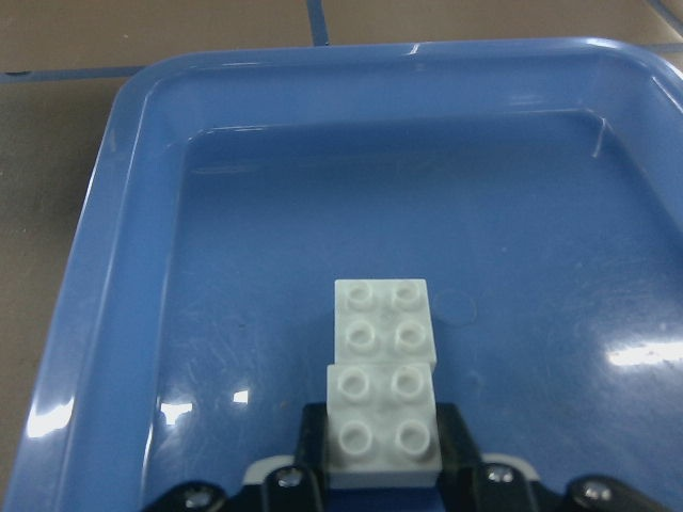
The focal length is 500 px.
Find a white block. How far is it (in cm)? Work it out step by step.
Location: (382, 320)
Opposite edges: (335, 325), (430, 325)
Apparent size = 430 - 335 = 95 px
Physical size ≈ 3.1 cm
Depth = focal length * physical size / apparent size = 500 * 3.1 / 95 = 16.3 cm
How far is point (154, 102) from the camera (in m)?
0.228
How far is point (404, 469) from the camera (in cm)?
13.4
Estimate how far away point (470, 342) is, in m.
0.180
